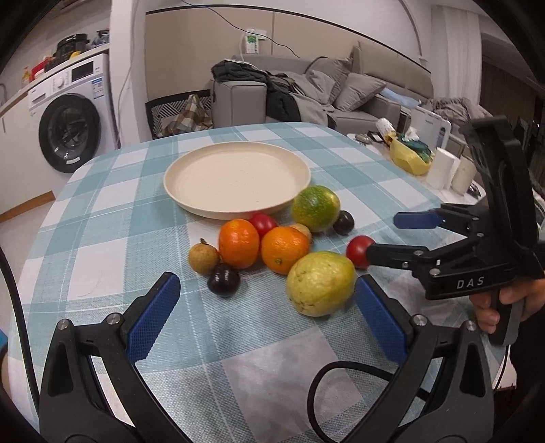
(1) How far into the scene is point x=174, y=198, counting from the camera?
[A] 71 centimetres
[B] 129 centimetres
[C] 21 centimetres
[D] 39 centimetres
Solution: [C] 21 centimetres
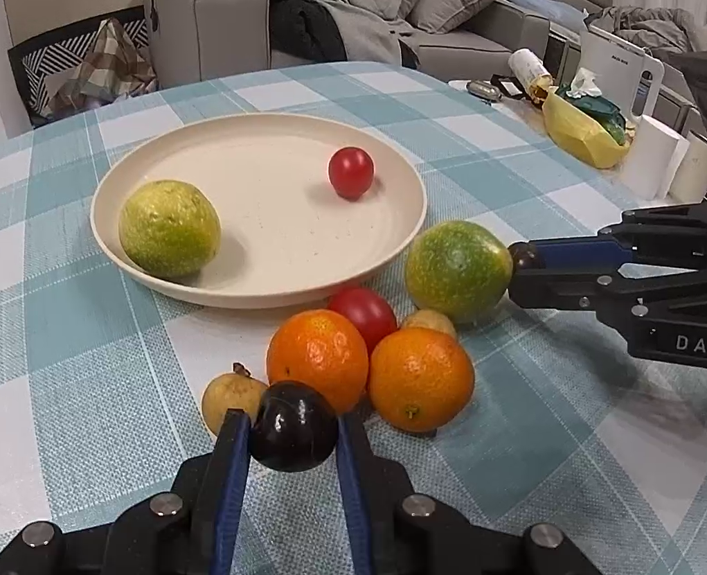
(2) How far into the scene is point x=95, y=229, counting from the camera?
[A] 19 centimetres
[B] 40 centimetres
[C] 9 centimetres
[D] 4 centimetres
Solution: [A] 19 centimetres
